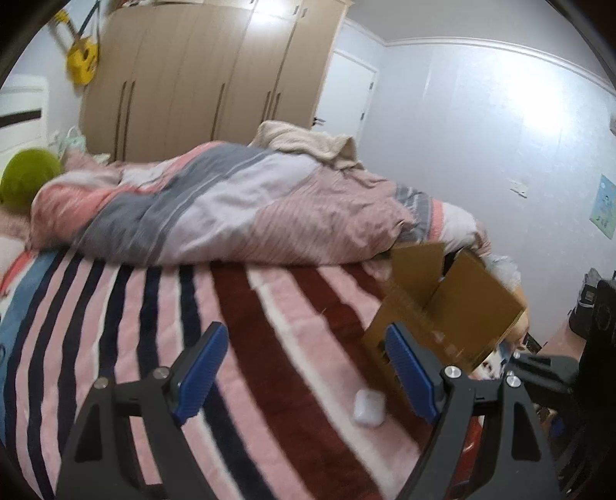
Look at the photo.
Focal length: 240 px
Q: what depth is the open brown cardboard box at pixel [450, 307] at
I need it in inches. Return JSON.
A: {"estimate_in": 14}
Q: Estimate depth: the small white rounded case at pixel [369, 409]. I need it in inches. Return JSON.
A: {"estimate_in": 10}
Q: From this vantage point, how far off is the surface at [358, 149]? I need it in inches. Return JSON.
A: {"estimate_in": 114}
